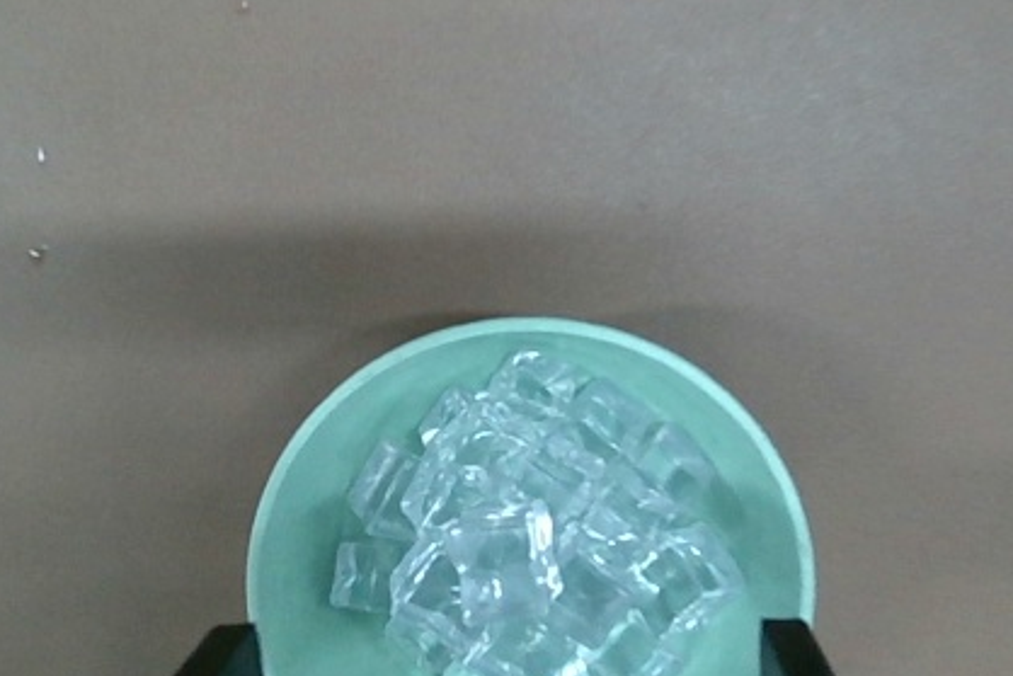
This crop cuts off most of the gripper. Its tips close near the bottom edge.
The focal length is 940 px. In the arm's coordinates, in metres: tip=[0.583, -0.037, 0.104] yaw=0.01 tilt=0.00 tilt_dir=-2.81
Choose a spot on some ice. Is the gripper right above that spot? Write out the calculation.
Ice: at (531, 546)
Spot straight below the gripper: (529, 495)
Error right in the image ≈ 0.001 m
Error up in the image ≈ -0.014 m
Image right, in the arm's axes = (cos(yaw), sin(yaw)) = (cos(0.01), sin(0.01)) = (1.000, 0.010)
Image up, in the arm's axes = (-sin(yaw), cos(yaw)) = (-0.010, 1.000)
Move = error right × image right + error up × image up = 0.001 × (1.000, 0.010) + (-0.014) × (-0.010, 1.000) = (0.001, -0.014) m
Target = tip + move = (0.583, -0.037) + (0.001, -0.014) = (0.584, -0.051) m
Distance to move = √(0.001² + (-0.014)²) = 0.014 m
Lined up (within 0.02 m)? 0.014 < 0.02, so yes
